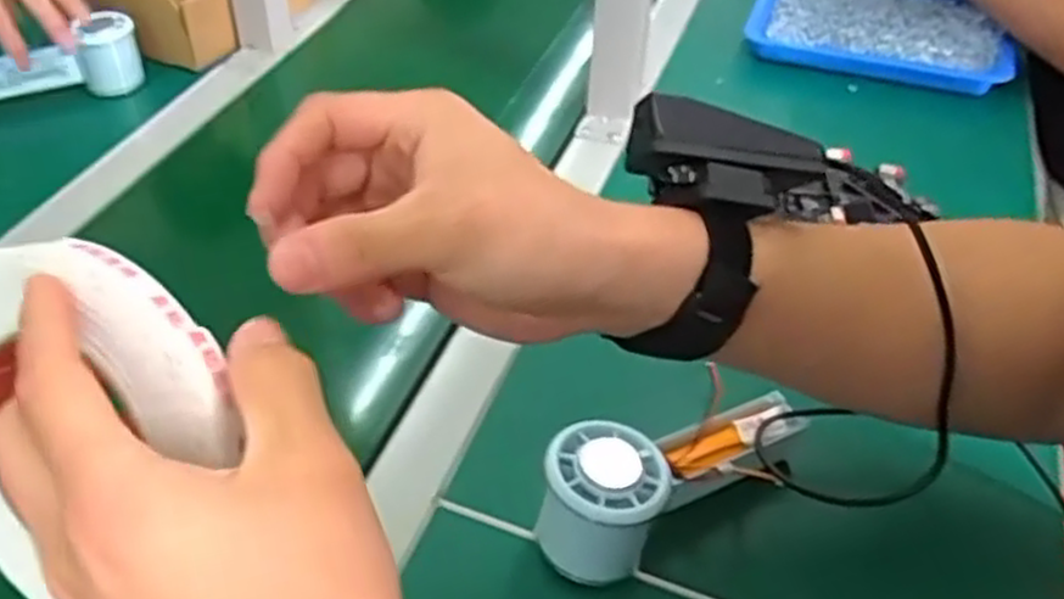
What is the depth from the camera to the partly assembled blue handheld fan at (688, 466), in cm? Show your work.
Edge pixels: (555, 572), (776, 392)
Physical size across the view ≈ 14.4 cm
Size in the image = sqrt((776 - 555)^2 + (572 - 392)^2) = 285 px
Focal length ≈ 880 px
Depth = focal length * physical size / size in the image = 880 * 14.4 / 285 = 44.5 cm
